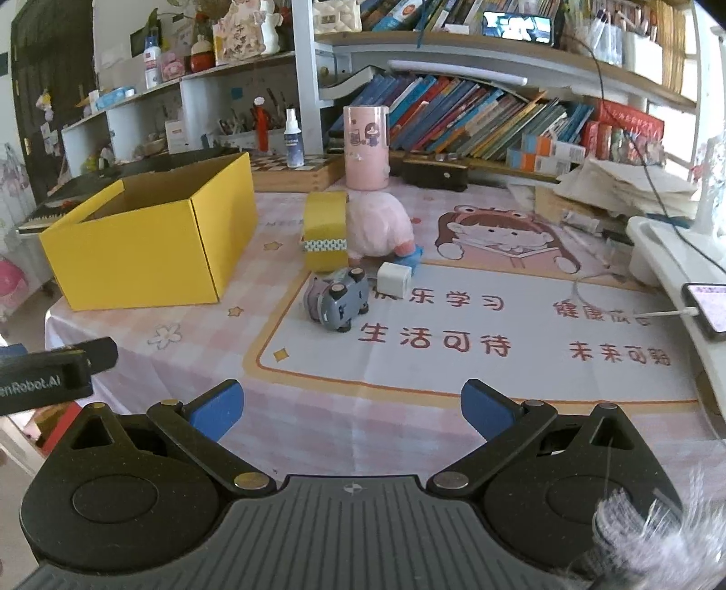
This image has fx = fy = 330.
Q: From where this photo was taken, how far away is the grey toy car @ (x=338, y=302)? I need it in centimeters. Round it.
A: 28 centimeters.
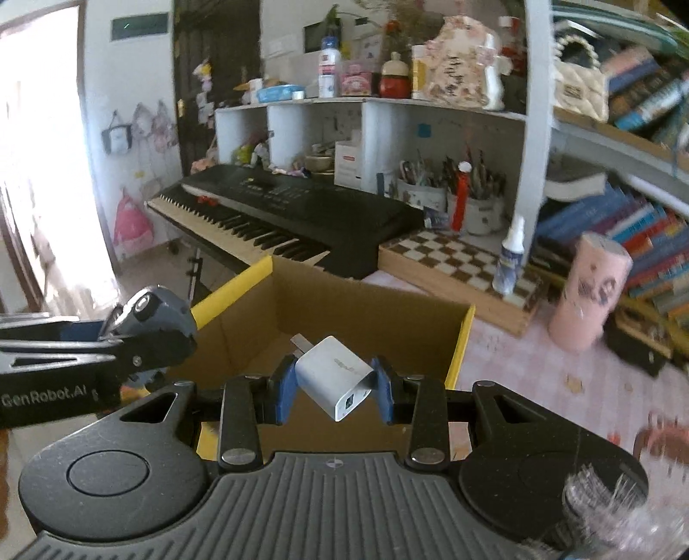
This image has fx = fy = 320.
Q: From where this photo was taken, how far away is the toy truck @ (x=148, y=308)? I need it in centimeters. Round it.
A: 15 centimeters.
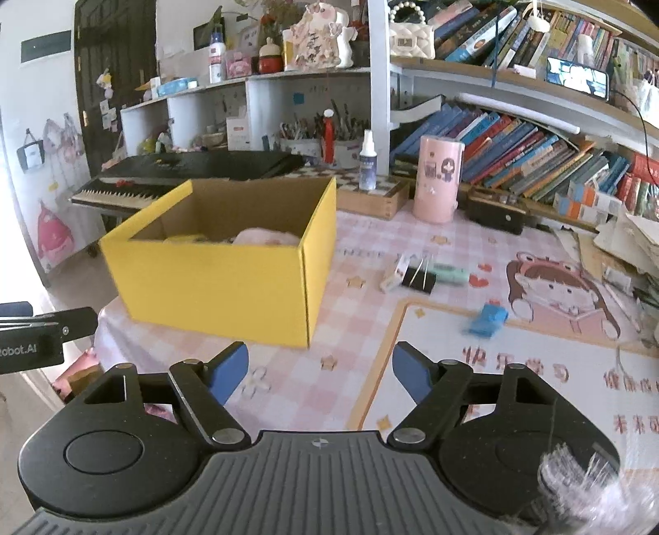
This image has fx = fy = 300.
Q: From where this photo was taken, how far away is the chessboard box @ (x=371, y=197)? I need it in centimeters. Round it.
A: 56 centimeters.
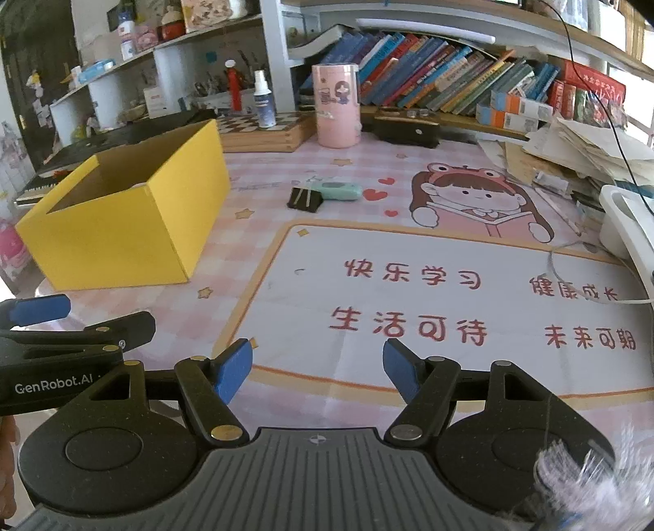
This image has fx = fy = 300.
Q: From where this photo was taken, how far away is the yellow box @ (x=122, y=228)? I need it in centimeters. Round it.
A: 25 centimeters.
